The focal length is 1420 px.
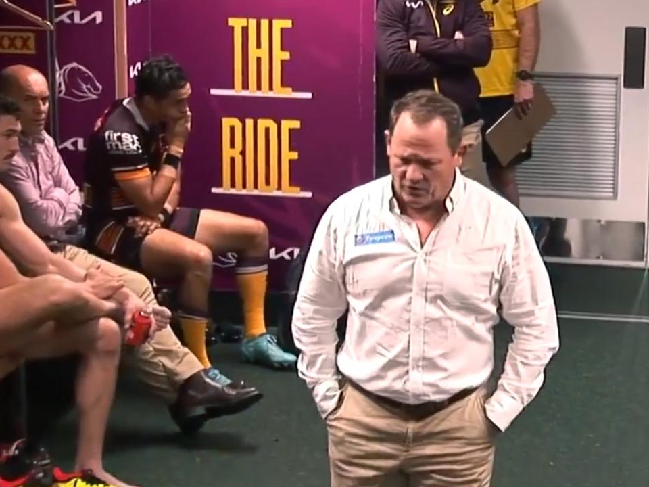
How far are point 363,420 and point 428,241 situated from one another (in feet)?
1.27

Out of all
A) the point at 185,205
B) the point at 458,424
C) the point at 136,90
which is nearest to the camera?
the point at 458,424

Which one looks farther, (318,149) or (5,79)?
(318,149)

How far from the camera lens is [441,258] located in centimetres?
275

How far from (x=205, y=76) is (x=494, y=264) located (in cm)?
307

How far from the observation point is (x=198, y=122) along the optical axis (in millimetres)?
5704

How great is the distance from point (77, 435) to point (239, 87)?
68.1 inches

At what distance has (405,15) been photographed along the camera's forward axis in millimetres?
5542

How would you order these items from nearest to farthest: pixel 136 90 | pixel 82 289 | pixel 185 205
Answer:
pixel 82 289 → pixel 136 90 → pixel 185 205

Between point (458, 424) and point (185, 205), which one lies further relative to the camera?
point (185, 205)

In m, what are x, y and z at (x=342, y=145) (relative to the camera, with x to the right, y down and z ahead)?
(0.07, -0.39, 5.58)

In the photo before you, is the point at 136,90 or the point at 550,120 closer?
the point at 136,90

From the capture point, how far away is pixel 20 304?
3851 millimetres

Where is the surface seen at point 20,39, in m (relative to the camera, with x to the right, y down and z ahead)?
(-1.07, -0.72, 5.01)

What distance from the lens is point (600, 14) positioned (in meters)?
6.42

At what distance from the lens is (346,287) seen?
287 cm

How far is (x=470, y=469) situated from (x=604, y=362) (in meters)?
2.49

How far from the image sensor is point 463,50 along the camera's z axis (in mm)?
5483

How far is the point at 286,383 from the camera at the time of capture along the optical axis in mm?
5043

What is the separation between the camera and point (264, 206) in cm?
573

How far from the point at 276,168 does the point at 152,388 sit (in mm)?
1407

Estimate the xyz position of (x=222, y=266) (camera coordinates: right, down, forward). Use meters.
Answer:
(-0.42, 0.09, 5.79)

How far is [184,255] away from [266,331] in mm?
624
